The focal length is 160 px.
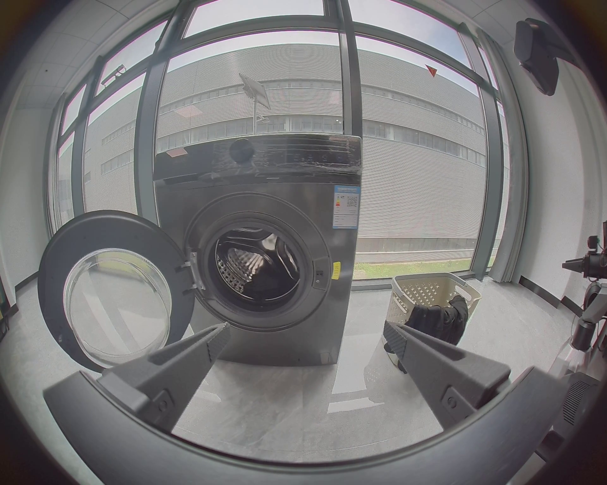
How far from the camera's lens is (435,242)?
1120mm

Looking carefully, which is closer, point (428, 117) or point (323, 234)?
point (323, 234)

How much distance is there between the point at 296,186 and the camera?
1.259 feet

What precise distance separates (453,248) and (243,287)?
1668 millimetres

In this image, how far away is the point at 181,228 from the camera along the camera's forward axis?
1.353ft

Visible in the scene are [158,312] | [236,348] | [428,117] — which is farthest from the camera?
[428,117]

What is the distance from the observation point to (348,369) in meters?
0.58

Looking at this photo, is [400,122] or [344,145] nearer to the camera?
[344,145]

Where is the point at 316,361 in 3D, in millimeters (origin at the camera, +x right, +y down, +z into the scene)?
(55, 495, 581)

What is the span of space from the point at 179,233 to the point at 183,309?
9.01 inches

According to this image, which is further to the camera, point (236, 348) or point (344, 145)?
point (236, 348)

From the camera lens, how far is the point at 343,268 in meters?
0.45

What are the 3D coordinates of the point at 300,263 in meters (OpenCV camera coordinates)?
(-0.006, 0.061, 0.451)

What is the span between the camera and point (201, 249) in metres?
0.44

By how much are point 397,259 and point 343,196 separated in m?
1.02

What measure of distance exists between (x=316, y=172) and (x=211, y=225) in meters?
0.31

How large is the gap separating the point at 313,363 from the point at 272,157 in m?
0.76

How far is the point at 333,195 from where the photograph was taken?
0.39 metres

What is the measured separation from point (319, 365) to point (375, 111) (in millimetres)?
1437

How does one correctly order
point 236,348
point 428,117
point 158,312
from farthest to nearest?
1. point 428,117
2. point 236,348
3. point 158,312

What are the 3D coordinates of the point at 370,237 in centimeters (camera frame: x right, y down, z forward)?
(47.2, -2.8, 109.4)

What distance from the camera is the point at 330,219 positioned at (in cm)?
41.0

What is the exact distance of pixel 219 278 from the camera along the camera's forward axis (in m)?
0.52
